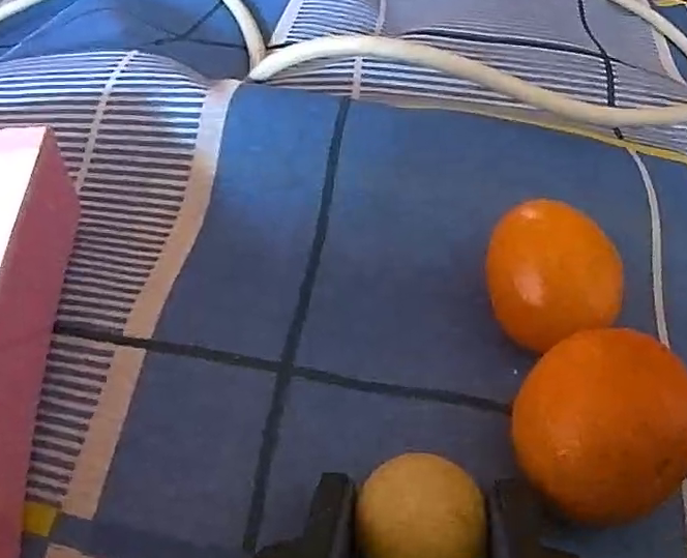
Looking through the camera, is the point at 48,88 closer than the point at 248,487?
No

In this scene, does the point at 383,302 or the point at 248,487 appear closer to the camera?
the point at 248,487

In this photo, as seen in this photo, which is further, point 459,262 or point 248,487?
point 459,262

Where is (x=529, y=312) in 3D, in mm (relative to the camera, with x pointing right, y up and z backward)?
(41, -7, -136)

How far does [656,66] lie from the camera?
0.237 meters

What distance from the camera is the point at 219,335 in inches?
5.84

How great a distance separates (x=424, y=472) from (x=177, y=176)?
0.114 meters

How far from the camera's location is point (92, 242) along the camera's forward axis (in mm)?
167

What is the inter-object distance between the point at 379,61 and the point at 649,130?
3.90 inches

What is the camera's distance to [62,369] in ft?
0.461

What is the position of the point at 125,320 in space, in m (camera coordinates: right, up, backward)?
(-0.054, -0.009, -0.150)

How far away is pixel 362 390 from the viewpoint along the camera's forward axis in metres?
0.139

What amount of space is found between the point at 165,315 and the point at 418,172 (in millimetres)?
80

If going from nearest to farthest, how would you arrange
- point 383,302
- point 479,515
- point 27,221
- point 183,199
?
1. point 479,515
2. point 27,221
3. point 383,302
4. point 183,199

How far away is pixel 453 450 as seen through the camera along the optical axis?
129 mm

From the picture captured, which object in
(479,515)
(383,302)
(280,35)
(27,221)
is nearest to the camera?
(479,515)

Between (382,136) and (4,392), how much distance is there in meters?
0.122

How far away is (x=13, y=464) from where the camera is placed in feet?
0.360

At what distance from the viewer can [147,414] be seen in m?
0.134

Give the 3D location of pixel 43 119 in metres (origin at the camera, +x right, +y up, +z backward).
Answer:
(-0.099, 0.053, -0.189)

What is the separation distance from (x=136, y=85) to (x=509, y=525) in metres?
0.166

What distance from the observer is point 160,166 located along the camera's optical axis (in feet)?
0.591

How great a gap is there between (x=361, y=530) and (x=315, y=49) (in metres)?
0.137
